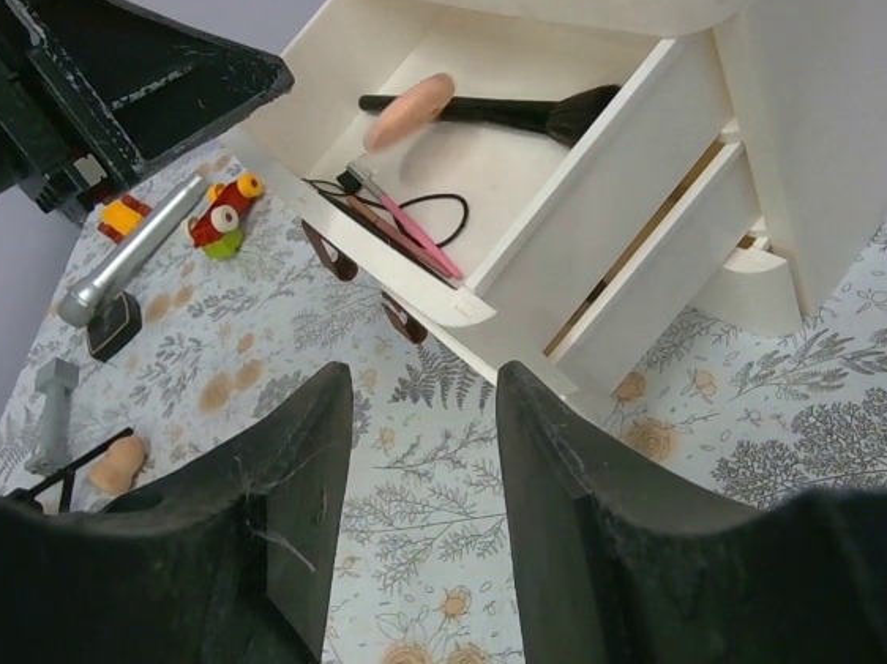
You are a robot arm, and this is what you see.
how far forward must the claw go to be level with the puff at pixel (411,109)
roughly 24.2cm
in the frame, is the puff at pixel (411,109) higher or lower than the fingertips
higher
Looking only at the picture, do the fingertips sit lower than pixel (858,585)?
no
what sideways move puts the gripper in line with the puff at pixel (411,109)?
left: 0.8cm
